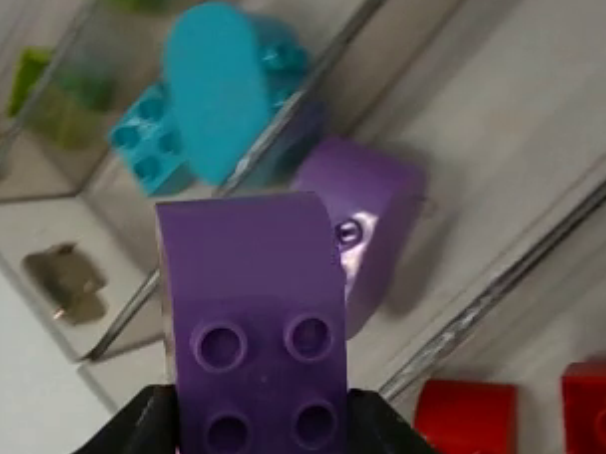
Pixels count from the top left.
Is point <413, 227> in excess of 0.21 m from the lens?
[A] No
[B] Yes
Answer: B
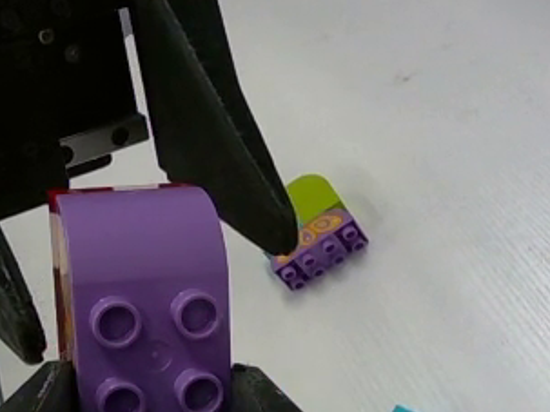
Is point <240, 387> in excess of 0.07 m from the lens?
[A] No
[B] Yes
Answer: B
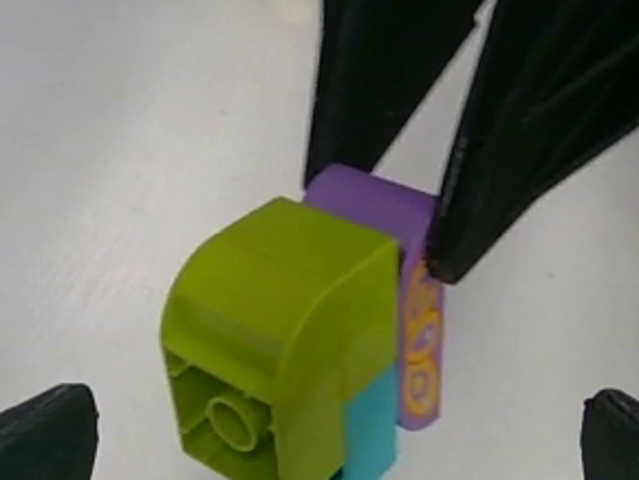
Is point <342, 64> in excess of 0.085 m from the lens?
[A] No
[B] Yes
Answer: B
